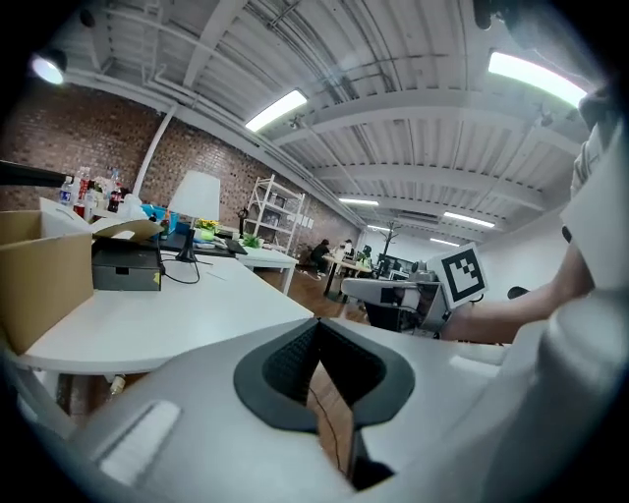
Q: What depth does the camera see the point at x=409, y=225 at?
A. 7.26 m
B. 4.77 m
A: B.
Q: Distance of the point at x=361, y=189 from the lens?
A. 11.72 m
B. 4.52 m
C. 7.28 m
D. 2.80 m
A: B.
Q: Where along the depth axis is the point at x=261, y=270, counting from the camera?
A. 1.08 m
B. 0.62 m
C. 1.87 m
D. 3.24 m
A: D.
Q: is the camera less than 3.5 m away from the point at x=205, y=168
A. No
B. Yes
A: B.
Q: Is the point at x=202, y=266 less than 0.3 m from the camera?
A. Yes
B. No
A: B.
